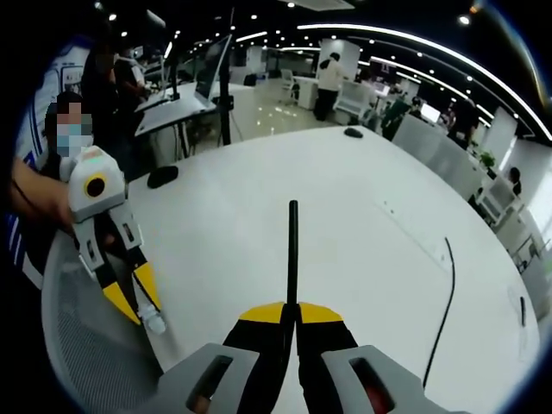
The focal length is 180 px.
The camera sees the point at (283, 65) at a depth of 165.4 inches.
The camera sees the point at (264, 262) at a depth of 12.0 inches.
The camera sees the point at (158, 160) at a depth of 58.7 inches.
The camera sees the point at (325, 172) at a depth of 20.4 inches.
